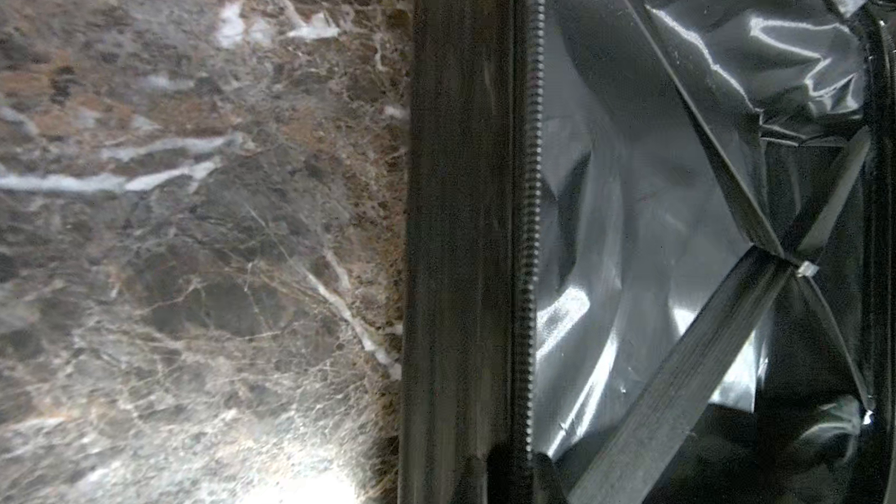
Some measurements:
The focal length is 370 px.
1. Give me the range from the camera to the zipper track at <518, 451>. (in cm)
approximately 8.1 cm
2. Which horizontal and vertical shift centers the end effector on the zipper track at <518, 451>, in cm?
right 0.3 cm, then up 1.7 cm
